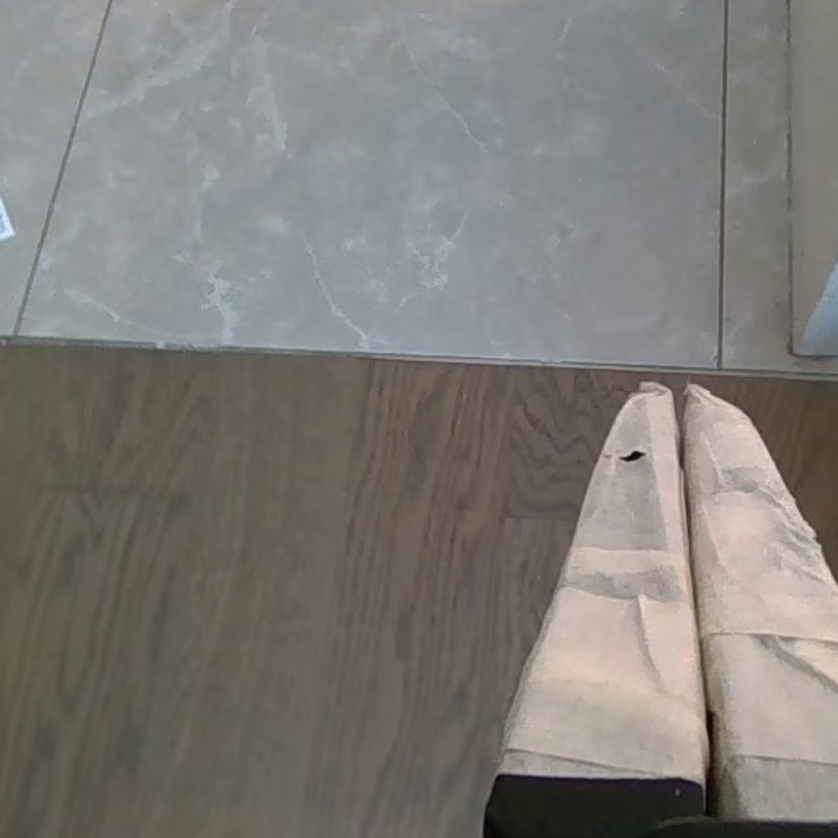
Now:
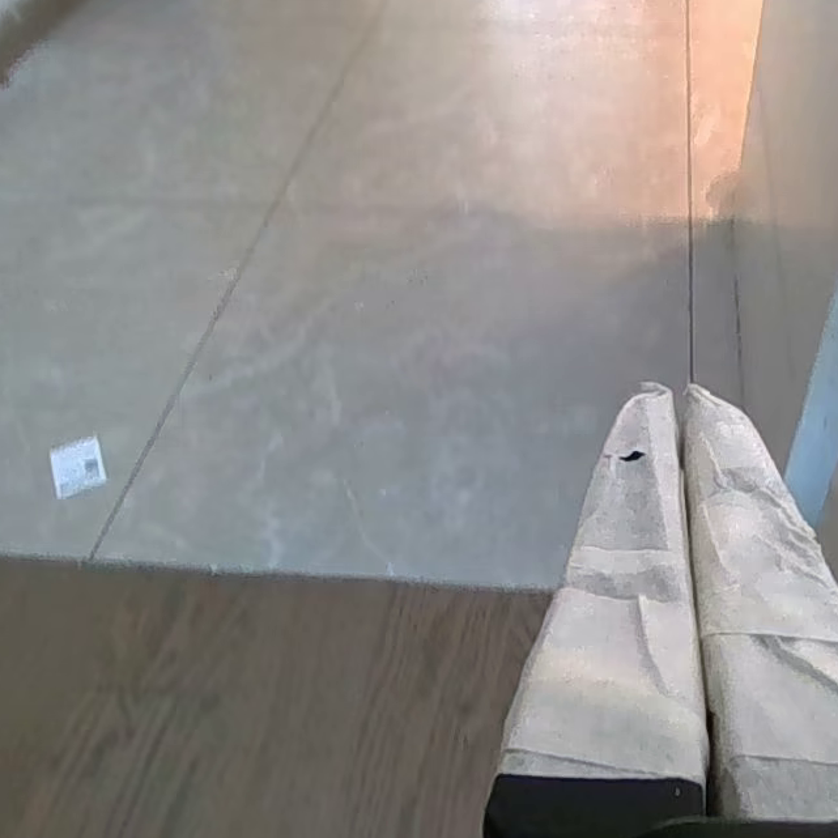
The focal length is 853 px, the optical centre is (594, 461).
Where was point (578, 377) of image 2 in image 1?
[581, 78]
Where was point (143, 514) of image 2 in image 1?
[65, 278]
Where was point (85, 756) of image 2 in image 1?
[53, 564]
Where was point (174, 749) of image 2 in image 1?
[147, 555]
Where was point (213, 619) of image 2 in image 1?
[168, 406]
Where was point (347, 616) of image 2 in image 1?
[319, 400]
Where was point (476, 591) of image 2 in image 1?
[466, 367]
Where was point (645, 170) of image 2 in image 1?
out of view
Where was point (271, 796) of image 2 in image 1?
[258, 604]
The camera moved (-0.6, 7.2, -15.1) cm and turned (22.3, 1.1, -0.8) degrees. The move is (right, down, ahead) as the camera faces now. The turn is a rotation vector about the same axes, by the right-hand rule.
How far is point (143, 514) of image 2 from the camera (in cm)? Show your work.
In image 1: (65, 278)
Lens distortion: small
Without the rotation = (65, 278) rotated by (-22.3, -1.1, 0.8) degrees = (47, 607)
Shift in x = 47 - 143 = -96 px
Pixels from centre = 47 - 594 = -547 px
Depth = (focal length * move right - pixels from centre * move ahead) / shift = (853 * (-0.6) - (-547) * (-15.1)) / (-96) = (-511.8 - 8259.7) / (-96) = -8771.5 / (-96) = 91.4 cm
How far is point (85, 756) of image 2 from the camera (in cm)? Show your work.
In image 1: (53, 564)
Lens distortion: small
Without the rotation = (53, 564) rotated by (-22.3, -1.1, 0.8) degrees = (-51, 932)
Shift in y = 932 - 756 = 176 px
Pixels from centre = 932 - 461 = 471 px
Depth = (focal length * move down - pixels from centre * move ahead) / shift = (853 * 7.2 - 471 * (-15.1)) / 176 = (6141.6 - (-7112.1)) / 176 = 13253.7 / 176 = 75.3 cm
